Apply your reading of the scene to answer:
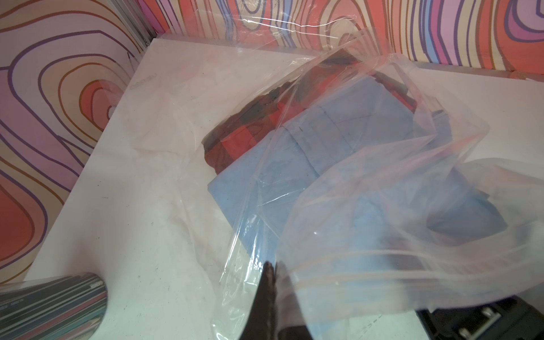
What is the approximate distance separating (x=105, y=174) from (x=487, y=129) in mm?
655

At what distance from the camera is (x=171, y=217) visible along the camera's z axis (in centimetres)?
30.0

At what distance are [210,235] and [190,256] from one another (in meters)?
0.038

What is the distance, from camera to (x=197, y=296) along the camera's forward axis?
10.30 inches

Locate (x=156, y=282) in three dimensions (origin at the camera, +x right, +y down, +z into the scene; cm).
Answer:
(-16.7, 15.4, 27.1)

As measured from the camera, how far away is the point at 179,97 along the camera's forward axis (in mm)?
379

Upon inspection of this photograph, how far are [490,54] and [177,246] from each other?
0.634 m

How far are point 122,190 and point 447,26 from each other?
0.621 meters

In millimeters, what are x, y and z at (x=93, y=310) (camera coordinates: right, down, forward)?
(-235, 176, 248)

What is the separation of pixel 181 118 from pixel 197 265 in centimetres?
24.6

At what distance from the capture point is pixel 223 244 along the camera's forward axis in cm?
28.2

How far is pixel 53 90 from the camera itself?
1.074ft

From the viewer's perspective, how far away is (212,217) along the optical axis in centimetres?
29.6

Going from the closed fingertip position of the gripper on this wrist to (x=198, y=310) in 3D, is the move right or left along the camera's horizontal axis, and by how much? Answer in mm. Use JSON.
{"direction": "left", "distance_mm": 101}

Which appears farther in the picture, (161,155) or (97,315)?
(161,155)

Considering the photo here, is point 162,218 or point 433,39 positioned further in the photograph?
point 433,39

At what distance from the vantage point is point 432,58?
380mm

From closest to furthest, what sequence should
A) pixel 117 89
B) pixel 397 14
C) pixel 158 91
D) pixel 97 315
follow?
pixel 97 315, pixel 397 14, pixel 158 91, pixel 117 89

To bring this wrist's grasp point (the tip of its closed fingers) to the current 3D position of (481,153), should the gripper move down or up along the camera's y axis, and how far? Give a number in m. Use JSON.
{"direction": "up", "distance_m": 0.070}

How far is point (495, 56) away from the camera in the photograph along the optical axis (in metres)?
0.354

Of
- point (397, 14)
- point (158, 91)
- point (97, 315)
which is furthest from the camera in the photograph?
point (158, 91)

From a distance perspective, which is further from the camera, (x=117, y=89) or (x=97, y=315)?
(x=117, y=89)

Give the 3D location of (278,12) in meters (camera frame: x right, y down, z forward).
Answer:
(0.011, -0.282, 0.369)

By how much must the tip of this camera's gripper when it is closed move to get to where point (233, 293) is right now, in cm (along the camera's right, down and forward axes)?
(-5.4, 11.2, 16.4)

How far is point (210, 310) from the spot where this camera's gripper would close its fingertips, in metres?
0.223

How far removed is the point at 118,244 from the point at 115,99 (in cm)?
31.4

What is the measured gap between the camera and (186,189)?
314 mm
